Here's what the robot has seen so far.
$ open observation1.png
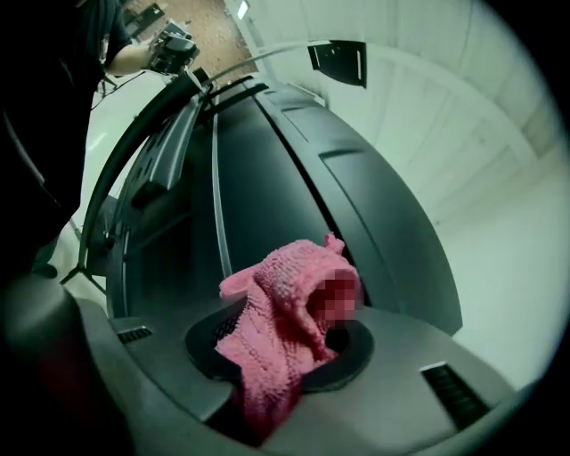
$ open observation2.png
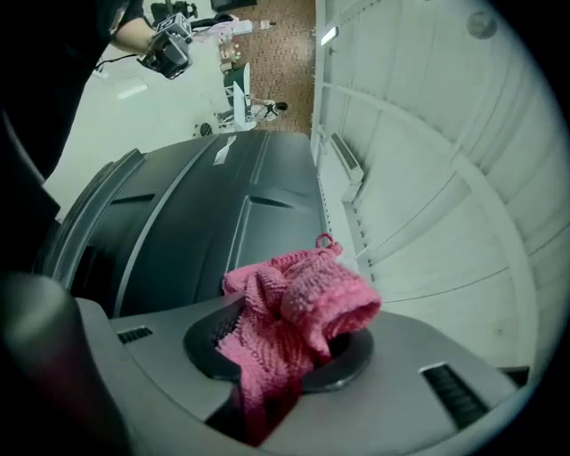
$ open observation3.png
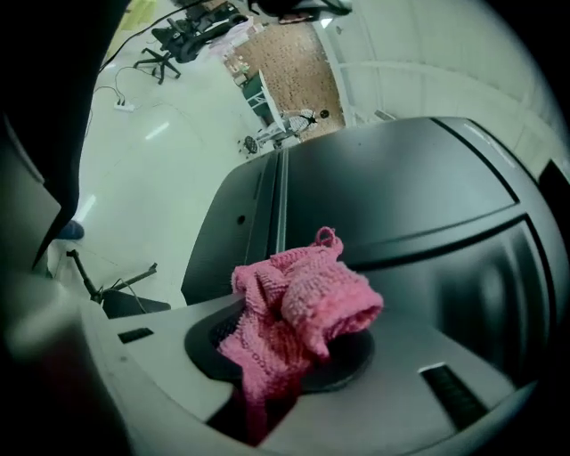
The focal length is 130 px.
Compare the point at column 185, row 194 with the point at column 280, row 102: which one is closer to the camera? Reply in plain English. The point at column 185, row 194, it seems.
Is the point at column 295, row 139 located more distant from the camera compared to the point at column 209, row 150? yes
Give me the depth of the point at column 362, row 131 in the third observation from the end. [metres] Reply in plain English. I'd estimate 1.53 meters.
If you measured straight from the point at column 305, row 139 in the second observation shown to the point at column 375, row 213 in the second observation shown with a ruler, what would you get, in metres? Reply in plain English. approx 1.92 meters
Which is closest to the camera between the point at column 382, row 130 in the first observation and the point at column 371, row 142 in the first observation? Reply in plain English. Should be the point at column 382, row 130 in the first observation.
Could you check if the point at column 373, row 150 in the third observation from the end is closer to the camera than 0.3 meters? yes
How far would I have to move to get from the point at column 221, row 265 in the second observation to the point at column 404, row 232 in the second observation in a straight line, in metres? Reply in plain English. Close to 1.74 meters.
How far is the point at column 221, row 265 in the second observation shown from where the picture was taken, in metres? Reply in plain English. Looks like 0.12 meters.
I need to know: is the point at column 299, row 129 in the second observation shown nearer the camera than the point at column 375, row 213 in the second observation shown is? no
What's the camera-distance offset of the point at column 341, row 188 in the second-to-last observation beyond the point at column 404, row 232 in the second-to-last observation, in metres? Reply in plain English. Around 1.09 meters, I think.
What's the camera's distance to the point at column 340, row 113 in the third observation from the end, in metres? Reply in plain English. I'd say 1.74 meters.
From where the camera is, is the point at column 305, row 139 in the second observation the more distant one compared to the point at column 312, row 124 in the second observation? no
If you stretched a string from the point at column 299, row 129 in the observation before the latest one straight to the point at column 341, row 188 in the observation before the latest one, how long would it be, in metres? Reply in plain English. About 3.18 meters apart.
